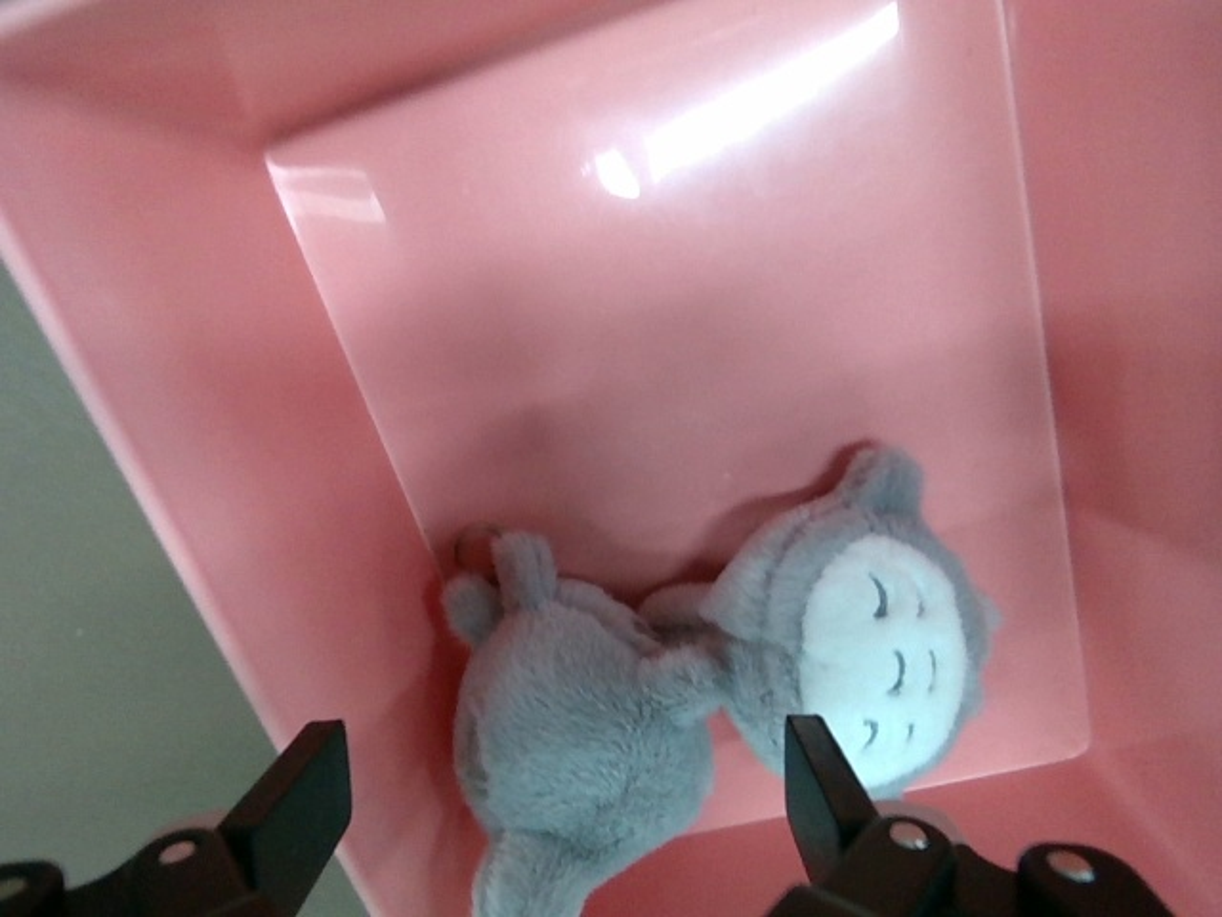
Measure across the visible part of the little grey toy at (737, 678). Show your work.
True size ≈ 16.3 cm
Edges: (454, 745), (984, 620)
Apparent size = sqrt((984 - 454)^2 + (745 - 620)^2) = 545 px
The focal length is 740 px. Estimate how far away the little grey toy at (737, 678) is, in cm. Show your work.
Depth = focal length * true size / apparent size = 740 * 16.3 / 545 = 22.1 cm
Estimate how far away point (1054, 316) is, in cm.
21.9
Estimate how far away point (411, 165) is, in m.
0.22
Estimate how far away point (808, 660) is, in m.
0.21
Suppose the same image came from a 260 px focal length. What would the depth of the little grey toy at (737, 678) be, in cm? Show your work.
Depth = focal length * true size / apparent size = 260 * 16.3 / 545 = 7.8 cm
